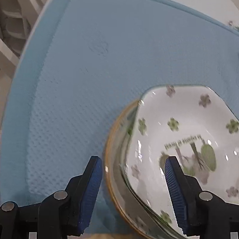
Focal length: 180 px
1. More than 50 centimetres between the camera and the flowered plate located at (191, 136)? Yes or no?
no
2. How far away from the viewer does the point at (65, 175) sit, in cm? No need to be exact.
19 centimetres
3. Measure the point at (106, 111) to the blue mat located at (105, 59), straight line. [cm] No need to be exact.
9 centimetres
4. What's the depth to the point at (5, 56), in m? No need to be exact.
0.31 metres
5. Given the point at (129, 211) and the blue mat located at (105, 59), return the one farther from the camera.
the blue mat located at (105, 59)
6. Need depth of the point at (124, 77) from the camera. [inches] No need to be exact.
10 inches
